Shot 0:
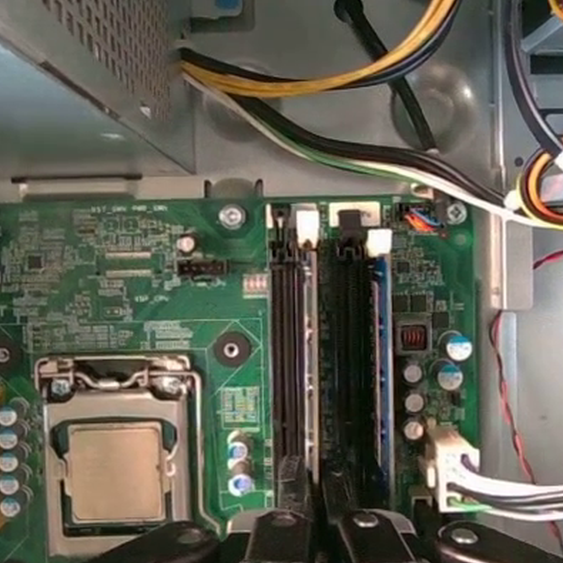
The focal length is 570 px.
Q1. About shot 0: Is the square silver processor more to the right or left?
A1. left

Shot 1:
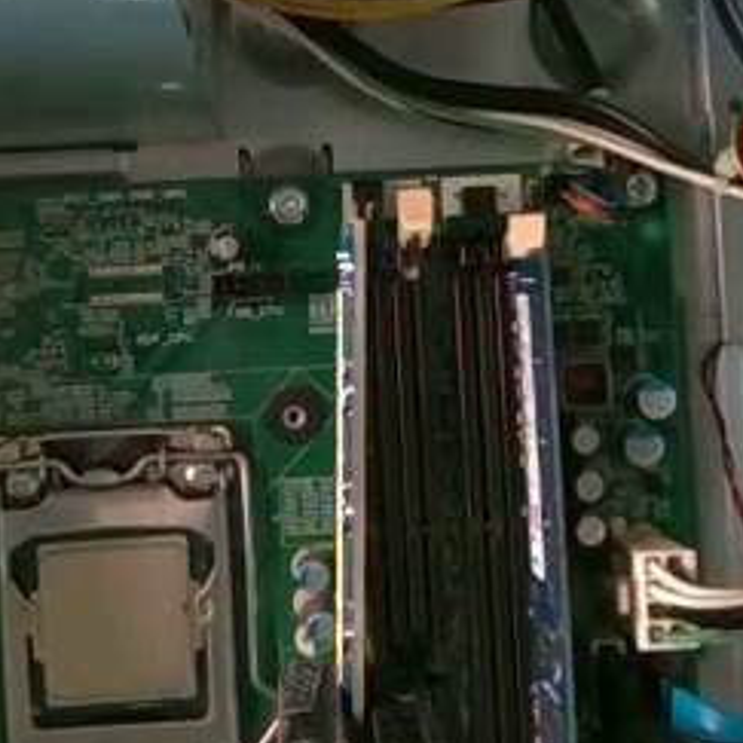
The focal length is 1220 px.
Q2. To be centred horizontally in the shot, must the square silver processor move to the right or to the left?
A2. right

